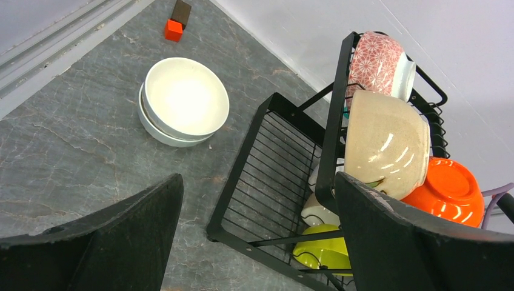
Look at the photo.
- By how much should the gripper move forward to bring its tips level with the lime green bowl at (x=325, y=251)?
(a) 52 millimeters (b) 31 millimeters
- (a)
- Does the end effector have to travel left to line up with the beige bowl at (x=388, y=142)?
(a) Yes (b) No
- (b)
- Should the end effector go left or right so it's aligned with the white bowl at (x=184, y=92)?
(a) left (b) right
- (a)
- Along the approach axis only, how far from the fingertips to the white bowl at (x=184, y=92)?
(a) 200 millimeters (b) 136 millimeters (c) 93 millimeters
- (a)
- Is the lime green bowl at (x=325, y=251) found on the right side of the jaws from the camera's view?
(a) Yes (b) No
- (a)
- Along the approach axis only, how far from the fingertips to the beige bowl at (x=388, y=142)?
(a) 110 millimeters (b) 16 millimeters (c) 30 millimeters (d) 57 millimeters
- (d)
- How far forward of the tool tip is the dish rack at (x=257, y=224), along the tool axis?
(a) 669 millimeters (b) 187 millimeters (c) 99 millimeters (d) 354 millimeters
- (c)
